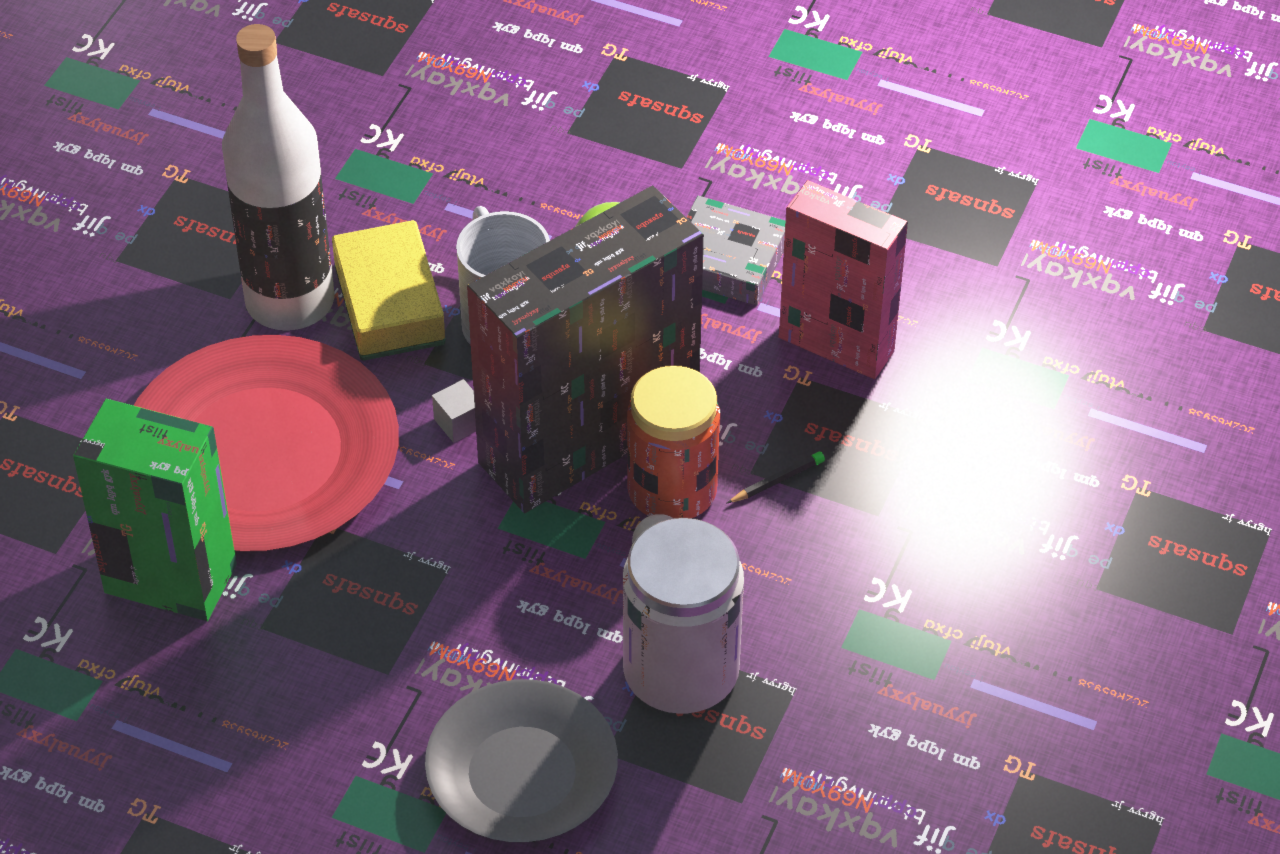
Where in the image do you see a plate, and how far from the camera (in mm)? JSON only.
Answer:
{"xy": [521, 760], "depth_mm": 2282}

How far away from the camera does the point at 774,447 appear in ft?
8.13

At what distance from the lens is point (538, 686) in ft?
7.56

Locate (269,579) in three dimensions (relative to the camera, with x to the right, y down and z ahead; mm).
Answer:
(-291, 120, 2392)

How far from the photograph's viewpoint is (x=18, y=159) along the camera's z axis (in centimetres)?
268.0

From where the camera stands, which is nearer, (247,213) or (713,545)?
(713,545)

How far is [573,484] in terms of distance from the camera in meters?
2.45

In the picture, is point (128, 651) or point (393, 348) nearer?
point (128, 651)

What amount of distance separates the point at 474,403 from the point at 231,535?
217mm

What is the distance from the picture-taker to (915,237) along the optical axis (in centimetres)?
262.4

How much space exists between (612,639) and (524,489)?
145 millimetres

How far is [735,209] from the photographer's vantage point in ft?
8.55

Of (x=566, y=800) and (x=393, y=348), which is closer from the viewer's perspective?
(x=566, y=800)

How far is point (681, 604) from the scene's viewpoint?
2.21 metres

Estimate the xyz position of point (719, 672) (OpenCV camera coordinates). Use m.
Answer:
(0.060, 0.184, 2.281)

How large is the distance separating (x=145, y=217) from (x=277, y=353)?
20.9cm

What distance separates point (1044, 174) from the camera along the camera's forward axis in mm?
2672

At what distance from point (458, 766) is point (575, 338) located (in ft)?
1.10
